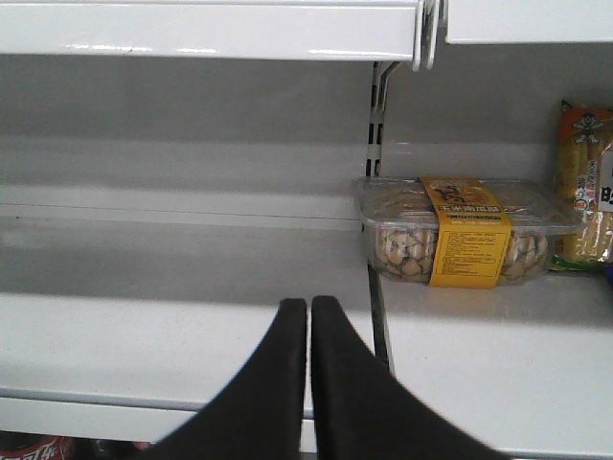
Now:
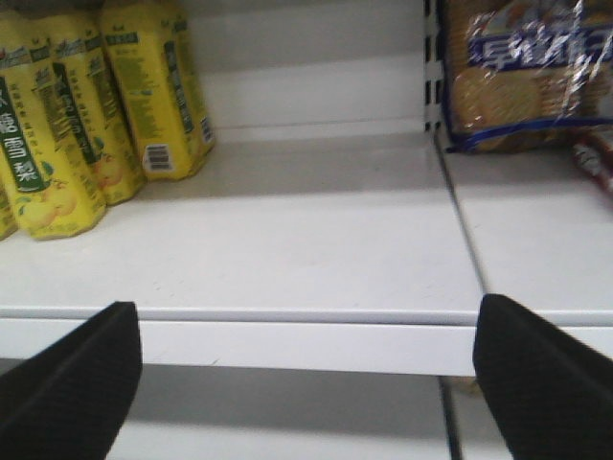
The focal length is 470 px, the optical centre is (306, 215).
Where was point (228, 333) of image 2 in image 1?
[156, 14]
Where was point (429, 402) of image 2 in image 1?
[361, 280]
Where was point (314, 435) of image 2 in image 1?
[240, 302]
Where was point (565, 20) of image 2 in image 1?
out of view
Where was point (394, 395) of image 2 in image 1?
[326, 275]
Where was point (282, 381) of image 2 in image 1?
[210, 265]
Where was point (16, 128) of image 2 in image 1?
out of view
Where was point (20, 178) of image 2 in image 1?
out of view
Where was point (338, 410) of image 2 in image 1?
[267, 285]
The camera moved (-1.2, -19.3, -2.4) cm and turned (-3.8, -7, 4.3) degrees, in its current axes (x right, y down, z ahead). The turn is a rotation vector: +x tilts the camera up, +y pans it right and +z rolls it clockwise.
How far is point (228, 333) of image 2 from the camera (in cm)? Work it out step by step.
In image 1: (156, 14)
Lens distortion: small
Corrected for the turn = (156, 14) rotated by (3.8, 7, -4.3) degrees = (198, -7)
Parallax in y = -7 - 333 = -340 px
Pixels from centre = -7 - 215 = -222 px
Depth = (focal length * move down - pixels from centre * move ahead) / parallax = (470 * (-19.3) - (-222) * (-2.4)) / (-340) = (-9071 - 532.8) / (-340) = -9603.8 / (-340) = 28.2 cm
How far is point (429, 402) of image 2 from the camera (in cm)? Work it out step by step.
In image 1: (361, 280)
Lens distortion: small
Corrected for the turn = (361, 280) rotated by (3.8, 7, -4.3) degrees = (423, 243)
Parallax in y = 243 - 402 = -159 px
Pixels from centre = 243 - 215 = 28 px
Depth = (focal length * move down - pixels from centre * move ahead) / parallax = (470 * (-19.3) - 28 * (-2.4)) / (-159) = (-9071 - (-67.2)) / (-159) = -9003.8 / (-159) = 56.6 cm
